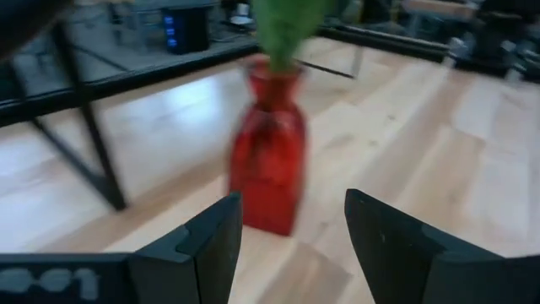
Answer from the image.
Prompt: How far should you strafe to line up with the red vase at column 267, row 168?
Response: 13 millimeters left

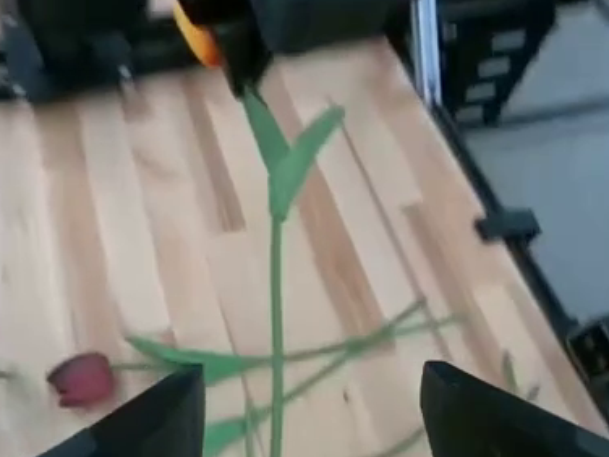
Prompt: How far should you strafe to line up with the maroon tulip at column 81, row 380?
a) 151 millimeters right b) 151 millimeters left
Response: b)

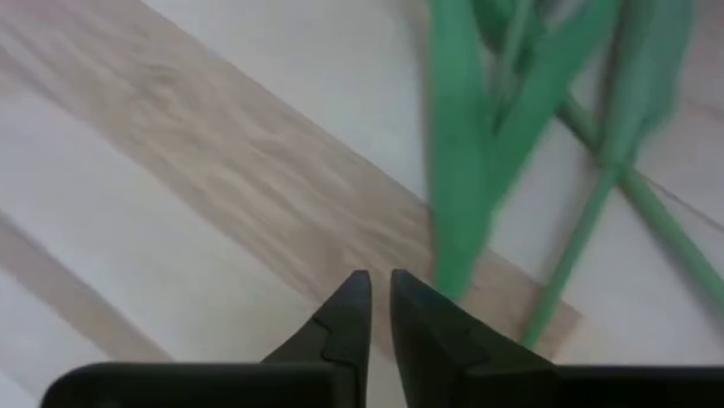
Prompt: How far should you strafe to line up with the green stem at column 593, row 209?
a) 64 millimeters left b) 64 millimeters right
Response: b)

